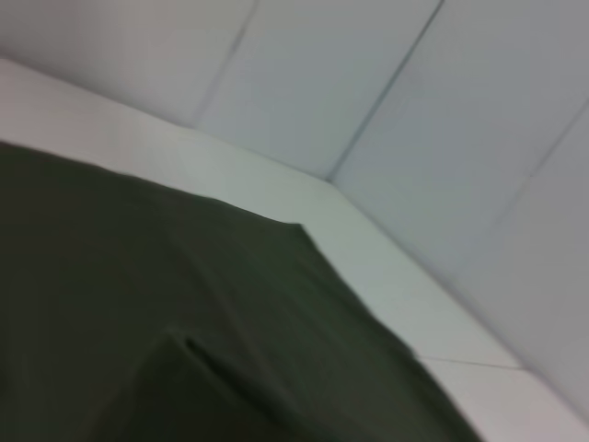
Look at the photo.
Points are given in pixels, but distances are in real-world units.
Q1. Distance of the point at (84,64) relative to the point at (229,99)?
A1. 10.2 inches.

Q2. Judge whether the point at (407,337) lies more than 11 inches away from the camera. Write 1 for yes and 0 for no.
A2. 1

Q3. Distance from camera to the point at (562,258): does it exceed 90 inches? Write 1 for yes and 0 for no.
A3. 0

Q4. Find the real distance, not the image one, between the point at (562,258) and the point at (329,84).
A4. 21.1 inches.

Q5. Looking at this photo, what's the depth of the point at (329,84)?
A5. 44.2 inches.

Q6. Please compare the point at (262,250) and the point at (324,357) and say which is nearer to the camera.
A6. The point at (324,357).

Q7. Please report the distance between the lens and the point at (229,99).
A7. 40.1 inches.

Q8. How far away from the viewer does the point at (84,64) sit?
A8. 33.7 inches.

